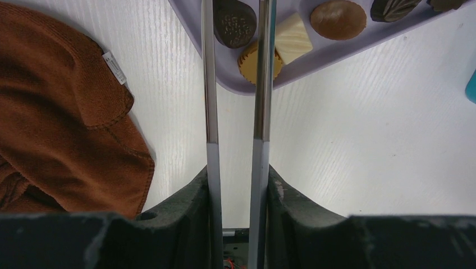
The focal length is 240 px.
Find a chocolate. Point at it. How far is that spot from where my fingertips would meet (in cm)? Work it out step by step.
Where the fingertips would meet: pixel (238, 165), depth ~ 14.9 cm
Chocolate: pixel (338, 16), depth ~ 15.4 cm
Ahead = object depth - fingertip depth = 15.4 - 14.9 = 0.5 cm
Right of the fingertips ~ 6.3 cm
Down from the fingertips ~ -9.5 cm
Distance = sqrt(ahead**2 + right**2 + down**2) = sqrt(0.5**2 + 6.3**2 + (-9.5)**2) = 11.4 cm
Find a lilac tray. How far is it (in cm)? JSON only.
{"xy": [331, 50], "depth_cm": 18.4}
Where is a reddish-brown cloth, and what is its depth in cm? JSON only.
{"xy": [76, 162], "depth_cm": 19.7}
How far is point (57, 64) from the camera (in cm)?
17.0
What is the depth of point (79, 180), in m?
0.208
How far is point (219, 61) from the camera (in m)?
0.182
